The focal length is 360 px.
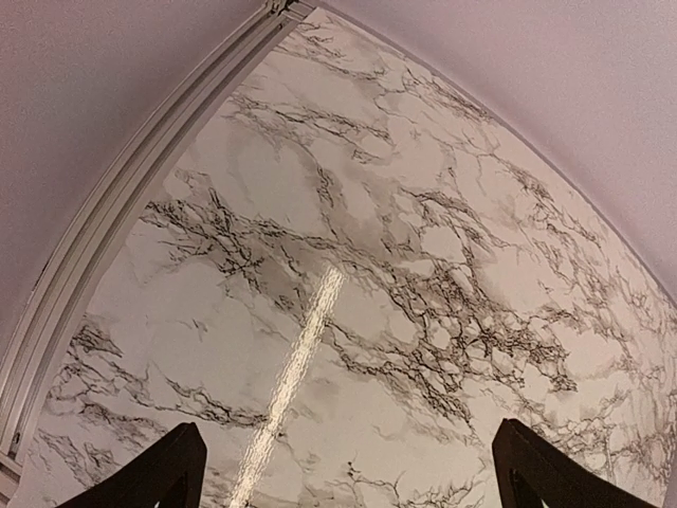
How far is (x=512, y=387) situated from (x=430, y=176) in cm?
25.6

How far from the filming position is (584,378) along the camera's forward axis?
1.342 ft

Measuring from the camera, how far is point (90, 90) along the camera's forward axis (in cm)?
19.6

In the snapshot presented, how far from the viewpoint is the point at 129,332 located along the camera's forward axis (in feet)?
0.77

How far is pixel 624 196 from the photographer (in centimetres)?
50.5

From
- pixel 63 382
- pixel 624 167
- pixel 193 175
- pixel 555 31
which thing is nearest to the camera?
pixel 63 382

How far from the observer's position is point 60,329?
214 mm

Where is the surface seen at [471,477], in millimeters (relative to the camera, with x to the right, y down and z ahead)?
(130, 224, 308)

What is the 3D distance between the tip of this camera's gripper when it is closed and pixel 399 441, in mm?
232

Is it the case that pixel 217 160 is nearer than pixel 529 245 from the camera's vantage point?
Yes

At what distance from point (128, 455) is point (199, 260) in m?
0.17

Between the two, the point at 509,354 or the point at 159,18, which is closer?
the point at 159,18

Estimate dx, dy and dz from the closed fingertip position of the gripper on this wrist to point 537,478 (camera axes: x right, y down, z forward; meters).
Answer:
(0.045, -0.001, -0.027)

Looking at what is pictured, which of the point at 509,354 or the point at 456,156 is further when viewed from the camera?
the point at 456,156

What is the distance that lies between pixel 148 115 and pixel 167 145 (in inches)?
1.70

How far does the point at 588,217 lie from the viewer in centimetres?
50.8

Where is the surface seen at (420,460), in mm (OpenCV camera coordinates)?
(70, 187, 294)

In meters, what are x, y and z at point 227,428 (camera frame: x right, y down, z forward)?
(-0.091, 0.129, 0.245)

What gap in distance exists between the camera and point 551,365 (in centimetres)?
38.7

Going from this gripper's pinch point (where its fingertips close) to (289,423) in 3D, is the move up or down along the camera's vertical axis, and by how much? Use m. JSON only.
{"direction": "down", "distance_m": 0.077}

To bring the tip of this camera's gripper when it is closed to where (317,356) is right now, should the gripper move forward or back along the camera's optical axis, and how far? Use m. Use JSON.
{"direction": "forward", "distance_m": 0.194}

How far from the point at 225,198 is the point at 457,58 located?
384 mm

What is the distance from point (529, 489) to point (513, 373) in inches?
12.76

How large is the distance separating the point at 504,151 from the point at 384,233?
250mm

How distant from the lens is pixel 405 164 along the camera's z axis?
375 mm

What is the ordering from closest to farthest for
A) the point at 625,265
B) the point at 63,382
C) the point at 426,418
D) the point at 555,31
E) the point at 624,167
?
the point at 63,382 → the point at 426,418 → the point at 555,31 → the point at 624,167 → the point at 625,265

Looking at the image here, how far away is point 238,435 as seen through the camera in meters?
0.25
